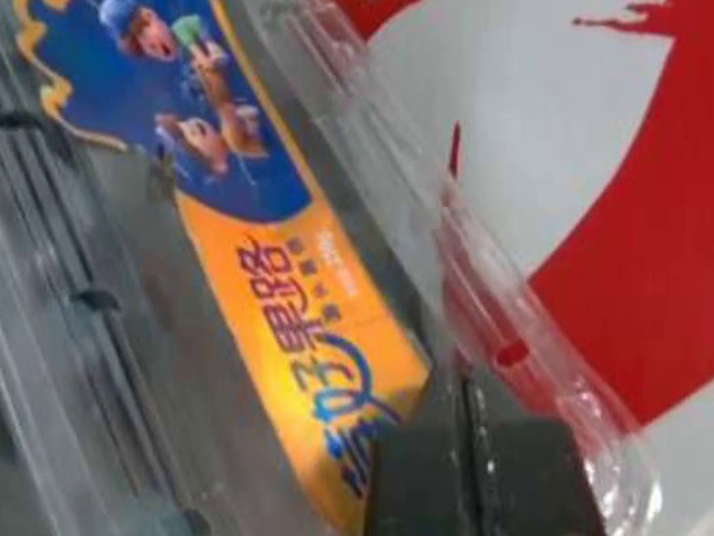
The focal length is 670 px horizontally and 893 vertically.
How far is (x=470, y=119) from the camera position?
0.766 feet

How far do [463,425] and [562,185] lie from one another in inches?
3.96

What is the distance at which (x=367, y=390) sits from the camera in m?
0.145

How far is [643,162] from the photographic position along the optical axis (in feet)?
0.620

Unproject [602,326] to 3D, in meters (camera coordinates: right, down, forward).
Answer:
(0.073, 0.013, 0.192)

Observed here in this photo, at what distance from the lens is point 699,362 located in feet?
0.563

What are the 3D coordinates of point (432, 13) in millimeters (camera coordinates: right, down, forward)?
(29, -70, 253)

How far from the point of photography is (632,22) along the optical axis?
19.6 centimetres

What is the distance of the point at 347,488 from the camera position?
0.445 ft

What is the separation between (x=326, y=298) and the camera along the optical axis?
156 millimetres

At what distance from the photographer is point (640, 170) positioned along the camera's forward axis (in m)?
0.189

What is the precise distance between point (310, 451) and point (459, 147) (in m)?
0.122

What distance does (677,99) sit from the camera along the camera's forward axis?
0.183 m

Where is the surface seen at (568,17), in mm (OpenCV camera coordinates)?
(67, -59, 212)
